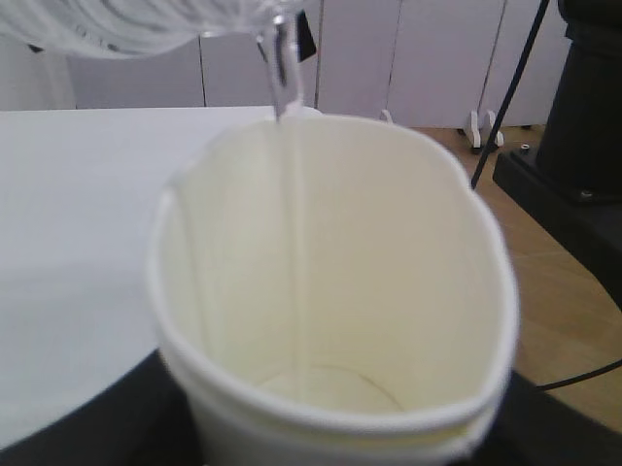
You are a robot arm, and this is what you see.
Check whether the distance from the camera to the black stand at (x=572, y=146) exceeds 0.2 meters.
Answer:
Yes.
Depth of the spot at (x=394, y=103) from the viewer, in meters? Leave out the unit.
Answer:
1.99
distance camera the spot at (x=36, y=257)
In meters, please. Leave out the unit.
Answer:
0.30
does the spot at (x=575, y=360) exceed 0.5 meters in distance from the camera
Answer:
Yes.
